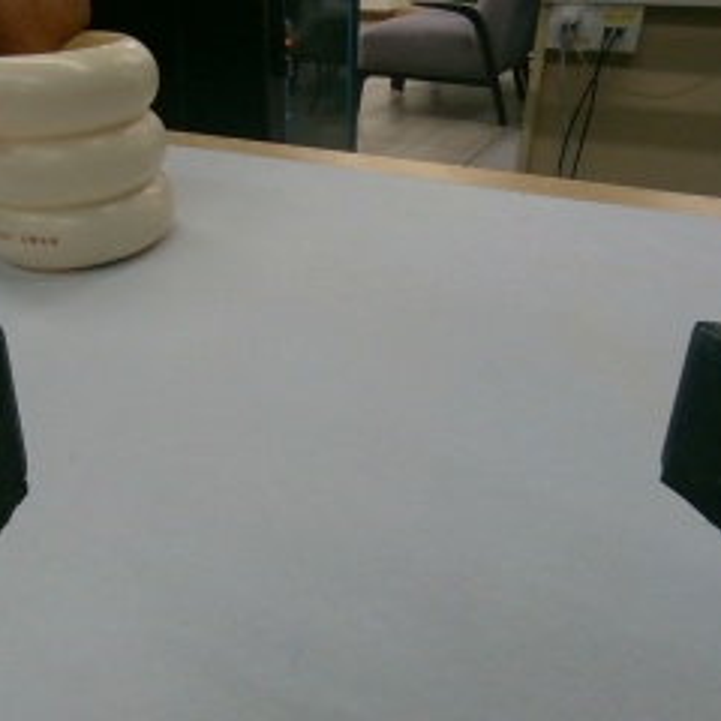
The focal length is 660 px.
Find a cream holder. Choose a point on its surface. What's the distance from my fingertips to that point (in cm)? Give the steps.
Where the fingertips would meet: pixel (348, 398), depth: about 11.2 cm
Cream holder: pixel (61, 142), depth: about 29.4 cm
Ahead = object depth - fingertip depth = 29.4 - 11.2 = 18.2 cm
Right of the fingertips: about -11.5 cm
Down from the fingertips: about -10.5 cm
Straight-line distance = sqrt(ahead^2 + right^2 + down^2) = sqrt(18.2^2 + (-11.5)^2 + (-10.5)^2) = 24.0 cm
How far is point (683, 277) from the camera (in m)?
0.303
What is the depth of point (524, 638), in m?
0.153
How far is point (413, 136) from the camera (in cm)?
312.9
